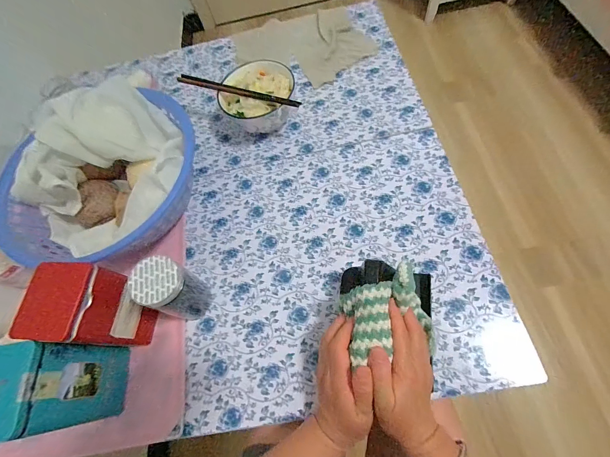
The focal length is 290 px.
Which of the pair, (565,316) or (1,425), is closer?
(1,425)

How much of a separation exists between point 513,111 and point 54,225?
1.572 meters

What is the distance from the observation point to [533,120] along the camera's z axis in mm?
1186

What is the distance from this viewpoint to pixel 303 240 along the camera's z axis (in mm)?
446

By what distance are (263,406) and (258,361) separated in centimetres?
5.3

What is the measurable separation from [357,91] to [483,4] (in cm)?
163.9

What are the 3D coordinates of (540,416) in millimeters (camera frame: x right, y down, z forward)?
(637, 510, 781)

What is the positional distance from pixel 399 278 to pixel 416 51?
4.842ft

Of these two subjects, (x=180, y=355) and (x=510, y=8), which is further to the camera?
(x=510, y=8)

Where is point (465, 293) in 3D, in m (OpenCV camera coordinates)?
(0.216, 0.087, 0.387)

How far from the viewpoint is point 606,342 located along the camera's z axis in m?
0.845

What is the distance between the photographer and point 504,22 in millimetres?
1525

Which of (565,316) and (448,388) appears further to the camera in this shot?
(565,316)

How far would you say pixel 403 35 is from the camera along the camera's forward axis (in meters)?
1.461

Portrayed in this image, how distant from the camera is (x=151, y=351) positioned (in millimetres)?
414

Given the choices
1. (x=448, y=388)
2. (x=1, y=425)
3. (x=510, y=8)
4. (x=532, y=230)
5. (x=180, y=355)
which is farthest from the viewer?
(x=510, y=8)

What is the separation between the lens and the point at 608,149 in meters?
1.070

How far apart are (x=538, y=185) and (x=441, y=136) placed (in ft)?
1.290

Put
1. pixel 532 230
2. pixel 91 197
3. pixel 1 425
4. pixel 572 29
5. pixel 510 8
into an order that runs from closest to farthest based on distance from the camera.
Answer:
1. pixel 1 425
2. pixel 91 197
3. pixel 532 230
4. pixel 572 29
5. pixel 510 8

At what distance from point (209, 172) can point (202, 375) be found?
334 millimetres

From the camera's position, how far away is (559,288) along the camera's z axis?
2.971 feet

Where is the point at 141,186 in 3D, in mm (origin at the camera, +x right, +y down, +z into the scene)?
(-238, -61, 420)

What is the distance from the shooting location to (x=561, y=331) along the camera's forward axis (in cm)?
84.0
